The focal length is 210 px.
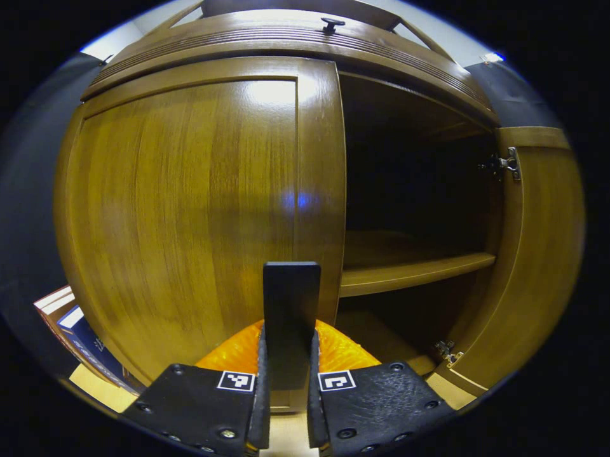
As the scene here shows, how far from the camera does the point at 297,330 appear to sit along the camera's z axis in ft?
0.352

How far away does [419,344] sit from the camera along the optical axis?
30.3cm

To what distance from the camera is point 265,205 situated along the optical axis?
0.127 m

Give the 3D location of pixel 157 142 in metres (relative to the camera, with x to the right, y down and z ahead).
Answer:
(-0.101, -0.069, 0.101)

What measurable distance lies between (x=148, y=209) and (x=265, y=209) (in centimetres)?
8.4

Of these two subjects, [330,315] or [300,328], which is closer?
[300,328]

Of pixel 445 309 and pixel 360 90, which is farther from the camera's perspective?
pixel 445 309

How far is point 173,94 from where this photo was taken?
0.310 ft

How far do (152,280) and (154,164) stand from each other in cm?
9.7

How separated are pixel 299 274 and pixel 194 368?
3.03 inches

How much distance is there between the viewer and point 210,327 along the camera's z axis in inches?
5.29

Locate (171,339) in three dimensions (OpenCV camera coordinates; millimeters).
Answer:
(-119, 115, 128)

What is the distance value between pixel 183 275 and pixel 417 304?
41.2cm

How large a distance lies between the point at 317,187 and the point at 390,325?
16.91 inches

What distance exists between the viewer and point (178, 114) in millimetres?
101

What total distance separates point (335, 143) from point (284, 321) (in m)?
0.132

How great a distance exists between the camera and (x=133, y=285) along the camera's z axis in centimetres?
11.3

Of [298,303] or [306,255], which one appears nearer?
[298,303]

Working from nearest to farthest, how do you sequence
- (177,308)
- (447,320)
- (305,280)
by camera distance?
(305,280), (177,308), (447,320)

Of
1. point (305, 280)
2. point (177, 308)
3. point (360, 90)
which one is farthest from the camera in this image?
point (360, 90)

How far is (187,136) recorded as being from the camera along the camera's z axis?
0.107m

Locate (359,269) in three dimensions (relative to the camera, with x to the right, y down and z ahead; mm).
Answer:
(50, 42, 177)

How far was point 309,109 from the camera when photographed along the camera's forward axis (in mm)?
118
